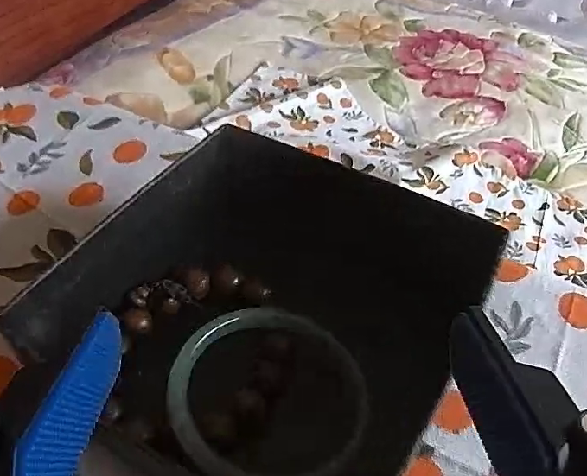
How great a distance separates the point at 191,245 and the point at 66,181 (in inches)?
4.30

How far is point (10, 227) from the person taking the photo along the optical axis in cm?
25.6

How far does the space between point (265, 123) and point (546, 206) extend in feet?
1.371

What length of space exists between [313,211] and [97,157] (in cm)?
15.6

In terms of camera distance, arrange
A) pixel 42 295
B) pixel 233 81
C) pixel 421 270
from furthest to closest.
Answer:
pixel 233 81, pixel 421 270, pixel 42 295

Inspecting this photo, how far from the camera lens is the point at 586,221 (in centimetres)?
65.1

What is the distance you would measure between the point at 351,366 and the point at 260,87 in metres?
0.732

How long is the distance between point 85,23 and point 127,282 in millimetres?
967

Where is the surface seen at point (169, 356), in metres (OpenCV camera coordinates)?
(-0.047, 0.046, 0.199)

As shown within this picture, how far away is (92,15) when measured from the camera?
3.223 ft

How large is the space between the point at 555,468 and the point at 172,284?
6.68 inches

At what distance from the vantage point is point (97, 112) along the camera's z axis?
0.333m

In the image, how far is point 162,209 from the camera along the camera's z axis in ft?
0.669

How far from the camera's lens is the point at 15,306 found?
153 mm

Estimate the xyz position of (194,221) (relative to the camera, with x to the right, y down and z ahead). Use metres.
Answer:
(-0.042, -0.007, 0.222)

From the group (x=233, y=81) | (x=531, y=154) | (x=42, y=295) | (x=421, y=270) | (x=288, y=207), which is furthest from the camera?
(x=233, y=81)

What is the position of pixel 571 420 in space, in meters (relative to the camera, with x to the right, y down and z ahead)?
(0.046, 0.031, 0.076)

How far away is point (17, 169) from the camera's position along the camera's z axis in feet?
0.951

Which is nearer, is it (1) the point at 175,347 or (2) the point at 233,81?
(1) the point at 175,347

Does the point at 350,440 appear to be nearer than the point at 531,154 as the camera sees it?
Yes

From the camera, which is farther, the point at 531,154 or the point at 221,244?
the point at 531,154

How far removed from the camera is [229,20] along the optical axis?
966mm

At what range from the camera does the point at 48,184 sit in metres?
0.281
